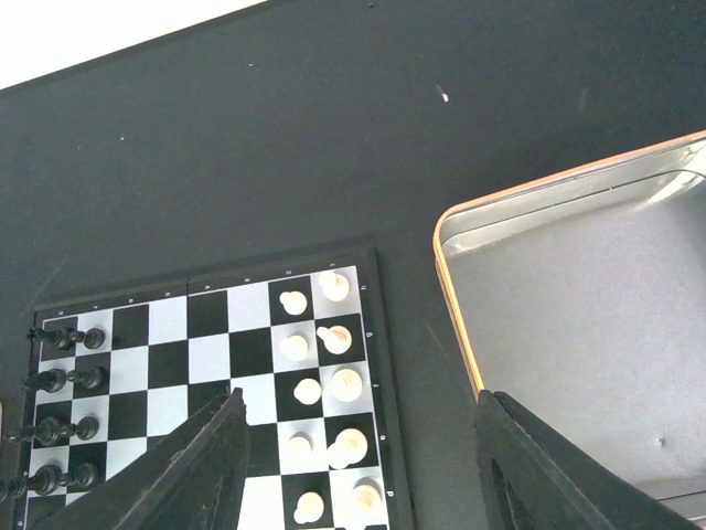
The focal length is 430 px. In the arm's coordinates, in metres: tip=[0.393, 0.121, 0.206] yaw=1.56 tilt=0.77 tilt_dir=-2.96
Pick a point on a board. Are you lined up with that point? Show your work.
Board: pixel (192, 339)
Spot straight below the gripper: (415, 404)
Gap right in the picture: about -0.154 m
Gap up in the picture: about 0.044 m
Picture right, in the arm's axes = (cos(yaw), sin(yaw)) = (cos(1.56), sin(1.56)) = (0.011, 1.000)
Picture up, in the arm's axes = (-sin(yaw), cos(yaw)) = (-1.000, 0.011)
Move = gap right * picture right + gap up * picture up = -0.154 * (0.011, 1.000) + 0.044 * (-1.000, 0.011) = (-0.046, -0.154) m
New position = tip + move = (0.393, 0.121) + (-0.046, -0.154) = (0.347, -0.033) m
Distance to move = sqrt((-0.046)^2 + (-0.154)^2) = 0.161 m
Lined up (within 0.02 m)? 0.161 >= 0.02, so no
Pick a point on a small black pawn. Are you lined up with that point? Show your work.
Small black pawn: pixel (50, 381)
Spot straight below the gripper: (415, 404)
Gap right in the picture: about -0.260 m
Gap up in the picture: about 0.015 m
Picture right, in the arm's axes = (cos(yaw), sin(yaw)) = (cos(1.56), sin(1.56)) = (0.011, 1.000)
Picture up, in the arm's axes = (-sin(yaw), cos(yaw)) = (-1.000, 0.011)
Move = gap right * picture right + gap up * picture up = -0.260 * (0.011, 1.000) + 0.015 * (-1.000, 0.011) = (-0.018, -0.260) m
New position = tip + move = (0.393, 0.121) + (-0.018, -0.260) = (0.375, -0.139) m
Distance to move = sqrt((-0.018)^2 + (-0.260)^2) = 0.261 m
Lined up (within 0.02 m)? 0.261 >= 0.02, so no
